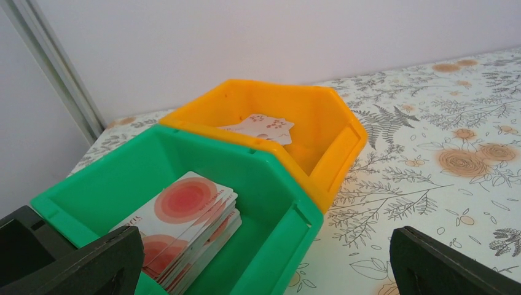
> How far does the hand have to reach forward to get level with the orange bin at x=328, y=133?
204 millimeters
> Please say whether the orange bin lies to the right of the robot's hand. Yes or no?
yes
